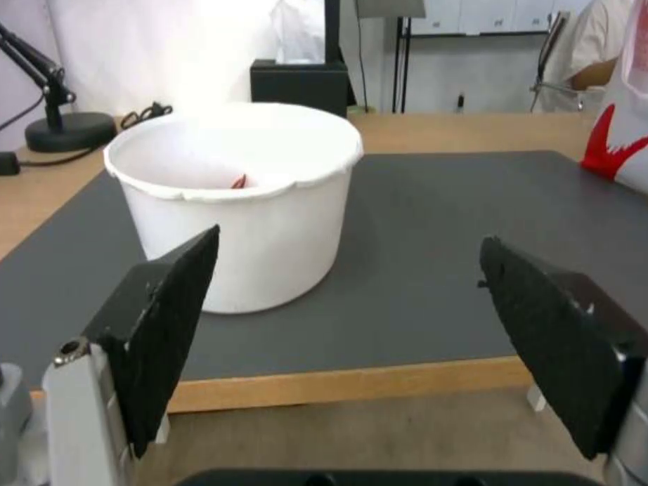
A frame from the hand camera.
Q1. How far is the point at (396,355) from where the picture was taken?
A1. 265 mm.

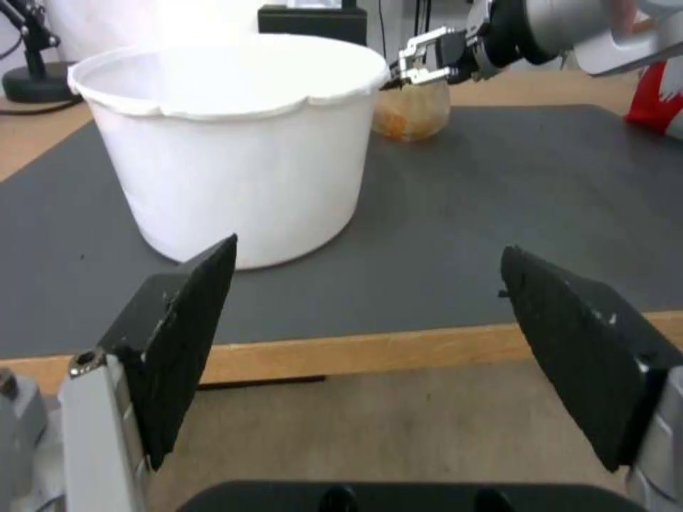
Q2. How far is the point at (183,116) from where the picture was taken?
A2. 179 mm.

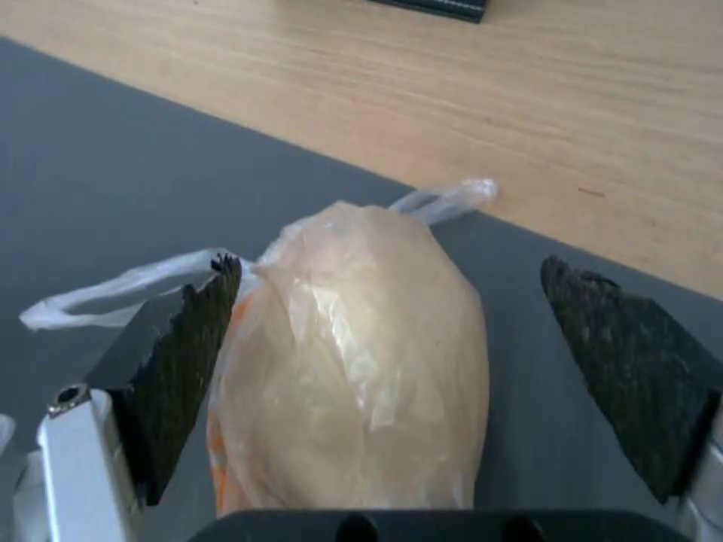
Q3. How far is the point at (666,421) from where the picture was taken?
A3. 76 mm.

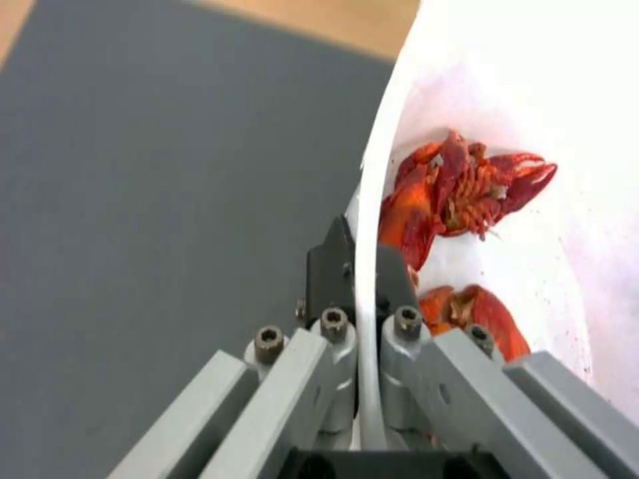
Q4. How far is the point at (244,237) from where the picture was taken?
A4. 289 mm.

